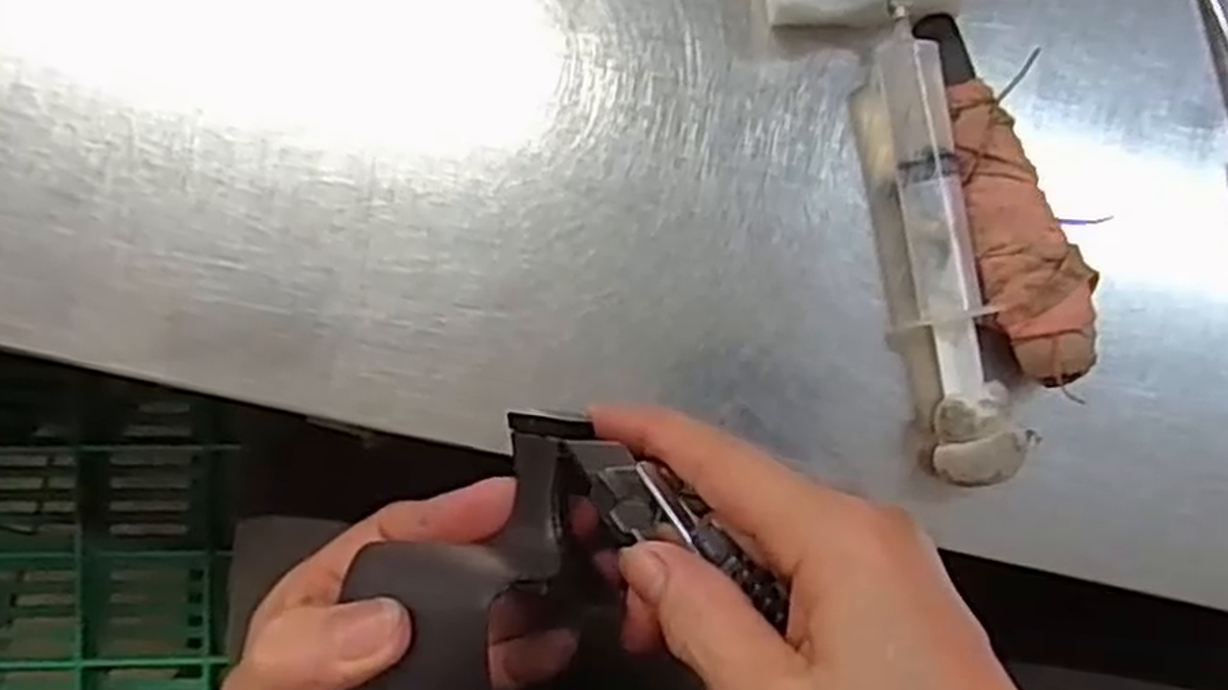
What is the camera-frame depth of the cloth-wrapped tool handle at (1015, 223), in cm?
29.7
